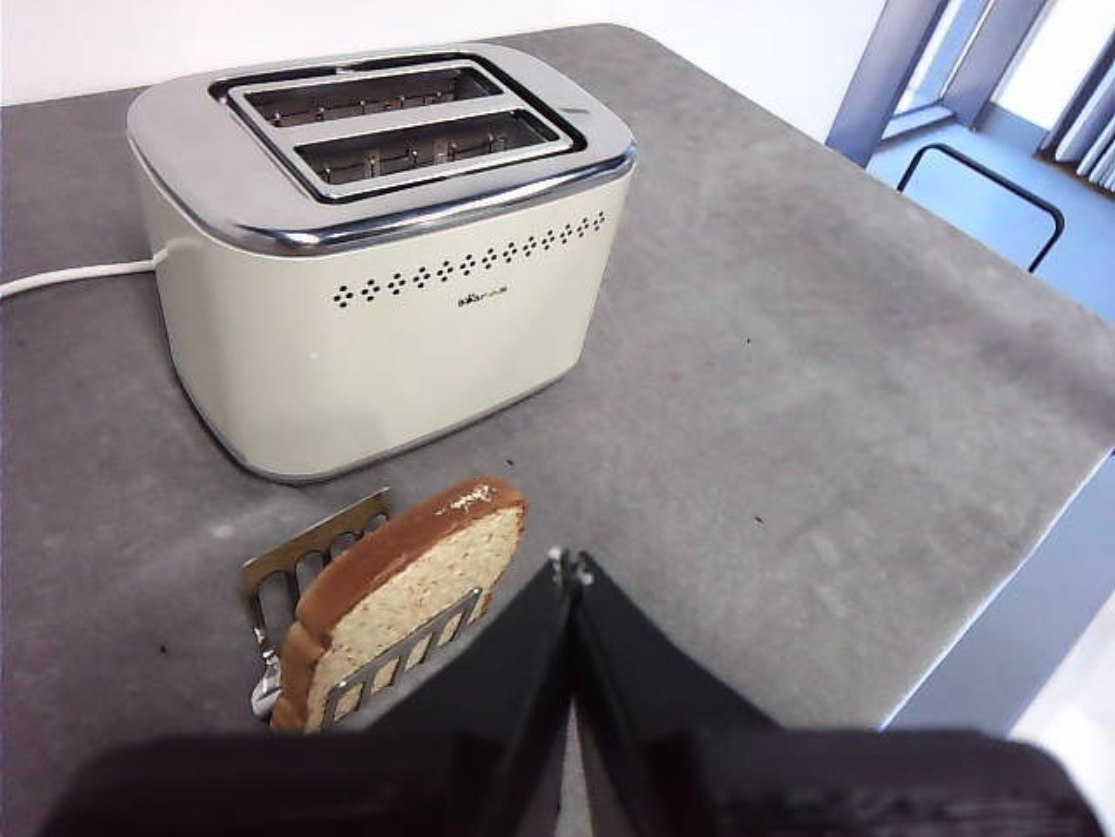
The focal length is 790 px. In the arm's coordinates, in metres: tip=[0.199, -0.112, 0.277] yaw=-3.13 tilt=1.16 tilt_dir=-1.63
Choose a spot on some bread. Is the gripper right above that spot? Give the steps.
Bread: at (410, 585)
Going straight down, the gripper lands: below the picture
Gap right in the picture ≈ -0.036 m
Gap up in the picture ≈ 0.090 m
Picture right, in the arm's axes = (cos(yaw), sin(yaw)) = (cos(-3.13), sin(-3.13)) = (-1.000, -0.012)
Picture up, in the arm's axes = (-sin(yaw), cos(yaw)) = (0.012, -1.000)
Move = gap right × picture right + gap up × picture up = -0.036 × (-1.000, -0.012) + 0.090 × (0.012, -1.000) = (0.037, -0.090) m
New position = tip + move = (0.199, -0.112) + (0.037, -0.090) = (0.236, -0.202) m
Length of the move = √(0.037² + (-0.090)²) = 0.097 m
Lined up (within 0.02 m)? 0.097 ≥ 0.02, so no
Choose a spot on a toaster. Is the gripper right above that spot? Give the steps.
Toaster: at (375, 262)
Going straight down, the gripper lands: below the picture
Gap right in the picture ≈ -0.072 m
Gap up in the picture ≈ 0.231 m
Picture right, in the arm's axes = (cos(yaw), sin(yaw)) = (cos(-3.13), sin(-3.13)) = (-1.000, -0.012)
Picture up, in the arm's axes = (-sin(yaw), cos(yaw)) = (0.012, -1.000)
Move = gap right × picture right + gap up × picture up = -0.072 × (-1.000, -0.012) + 0.231 × (0.012, -1.000) = (0.075, -0.230) m
New position = tip + move = (0.199, -0.112) + (0.075, -0.230) = (0.274, -0.342) m
Length of the move = √(0.075² + (-0.230)²) = 0.242 m
Lined up (within 0.02 m)? 0.242 ≥ 0.02, so no
